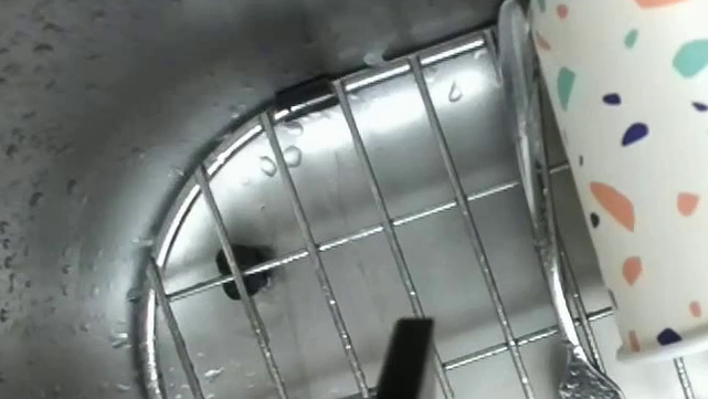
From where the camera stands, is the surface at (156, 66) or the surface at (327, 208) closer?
The surface at (156, 66)
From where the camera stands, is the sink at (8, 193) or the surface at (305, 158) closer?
The sink at (8, 193)
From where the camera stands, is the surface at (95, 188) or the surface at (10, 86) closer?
The surface at (10, 86)
